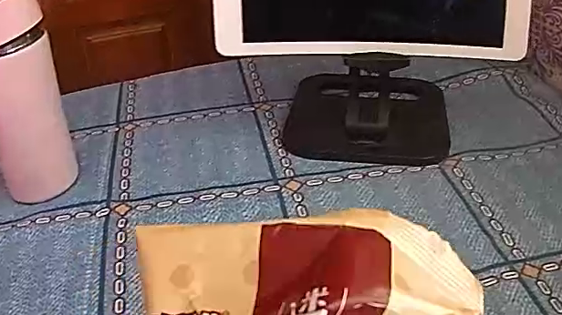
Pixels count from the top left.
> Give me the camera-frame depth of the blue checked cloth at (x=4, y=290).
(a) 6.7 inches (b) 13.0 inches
(b) 13.0 inches
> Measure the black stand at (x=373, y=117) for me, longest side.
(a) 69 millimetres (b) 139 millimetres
(b) 139 millimetres
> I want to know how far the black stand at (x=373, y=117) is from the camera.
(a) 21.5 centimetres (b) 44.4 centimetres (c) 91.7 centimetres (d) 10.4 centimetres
(b) 44.4 centimetres
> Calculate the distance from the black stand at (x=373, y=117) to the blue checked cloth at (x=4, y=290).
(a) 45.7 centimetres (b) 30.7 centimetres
(b) 30.7 centimetres
